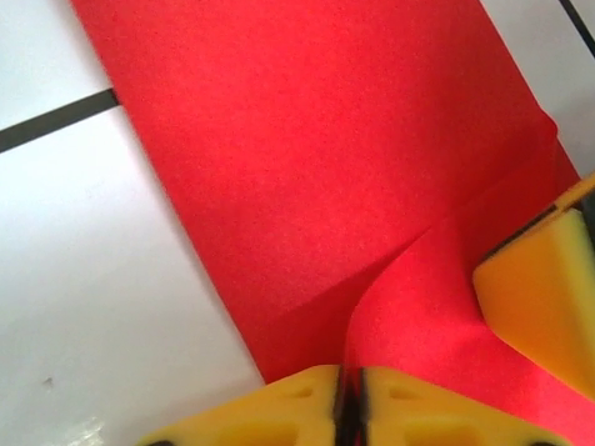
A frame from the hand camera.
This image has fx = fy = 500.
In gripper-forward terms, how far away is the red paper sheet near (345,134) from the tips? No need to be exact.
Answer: 4cm
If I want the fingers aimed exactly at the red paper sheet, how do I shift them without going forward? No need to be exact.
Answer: 0cm left, then 4cm up
